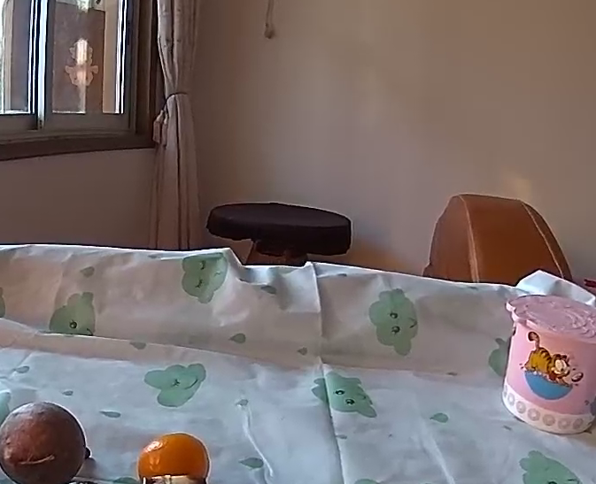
The point at column 240, row 476 is at a depth of 1 ft.
The point at column 80, row 136 is at a depth of 6 ft.
The point at column 563, row 444 is at a depth of 1 ft.
